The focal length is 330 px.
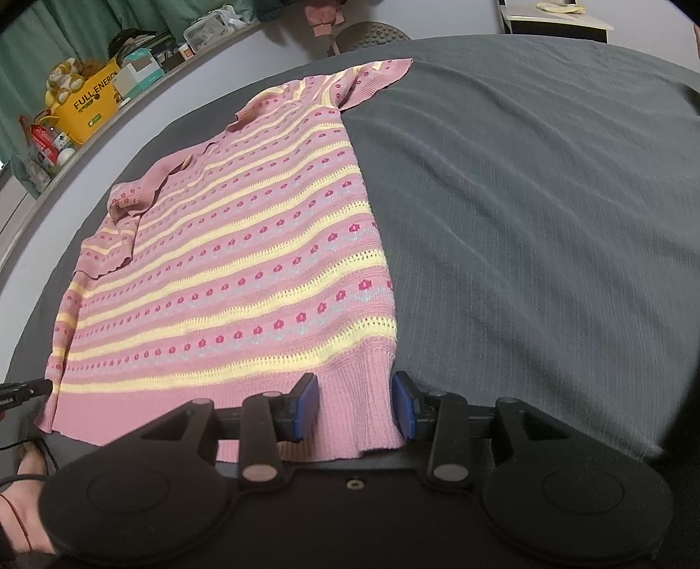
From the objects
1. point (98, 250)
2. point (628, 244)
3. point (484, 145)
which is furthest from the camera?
point (98, 250)

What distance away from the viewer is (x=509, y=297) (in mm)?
149

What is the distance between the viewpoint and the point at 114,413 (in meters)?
0.18

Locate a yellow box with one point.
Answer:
(90,107)

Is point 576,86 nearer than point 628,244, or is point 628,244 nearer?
point 628,244

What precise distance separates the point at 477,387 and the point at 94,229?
2.334ft

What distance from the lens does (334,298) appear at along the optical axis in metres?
0.18

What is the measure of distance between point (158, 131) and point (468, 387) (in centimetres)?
109.6

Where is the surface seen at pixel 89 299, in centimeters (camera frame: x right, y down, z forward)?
(-34.9, -1.2, 32.0)

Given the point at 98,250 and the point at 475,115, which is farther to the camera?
the point at 98,250

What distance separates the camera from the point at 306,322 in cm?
17.9

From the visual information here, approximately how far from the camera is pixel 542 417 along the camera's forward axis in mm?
76

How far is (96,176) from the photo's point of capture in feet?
2.01

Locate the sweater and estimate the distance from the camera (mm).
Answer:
[245,263], 226 mm

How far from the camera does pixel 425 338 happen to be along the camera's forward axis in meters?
0.15

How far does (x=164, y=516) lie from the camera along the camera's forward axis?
39 millimetres

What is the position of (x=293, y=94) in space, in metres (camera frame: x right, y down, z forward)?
(-0.088, -0.303, 0.382)

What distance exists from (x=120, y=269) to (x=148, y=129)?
73.8cm
